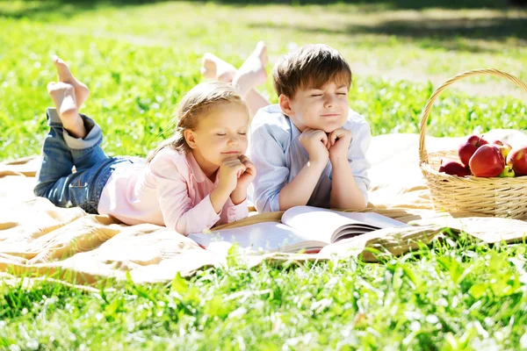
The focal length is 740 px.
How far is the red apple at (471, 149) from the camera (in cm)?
395.3
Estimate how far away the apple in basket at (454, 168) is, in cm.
394.9
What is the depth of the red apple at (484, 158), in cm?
373.8
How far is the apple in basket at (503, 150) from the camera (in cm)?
399.4
